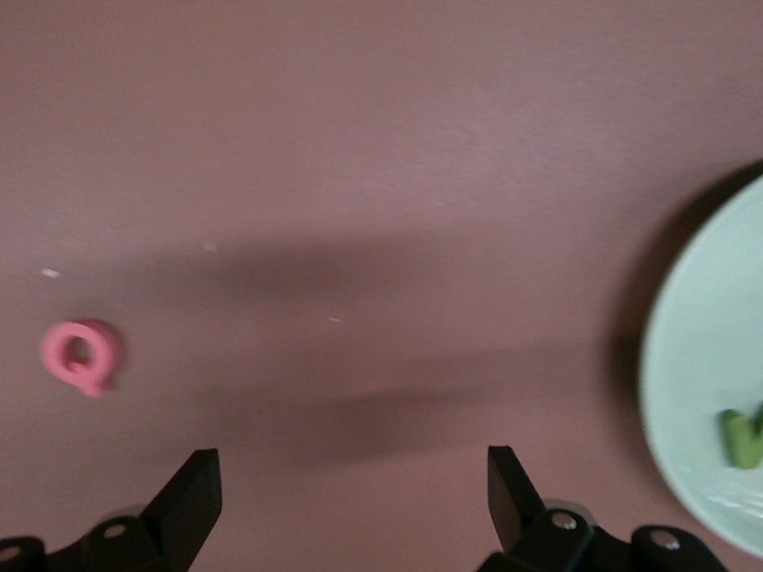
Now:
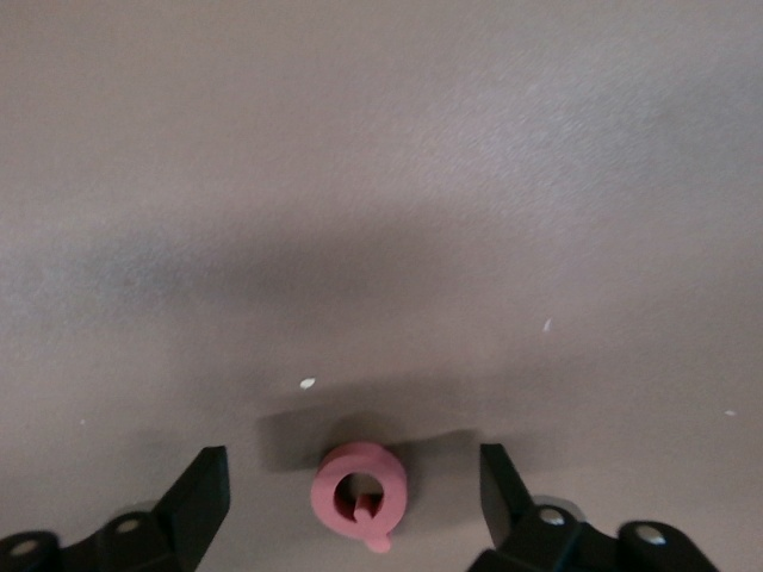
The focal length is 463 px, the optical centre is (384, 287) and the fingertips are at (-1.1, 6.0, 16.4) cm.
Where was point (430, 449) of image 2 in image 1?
[140, 334]
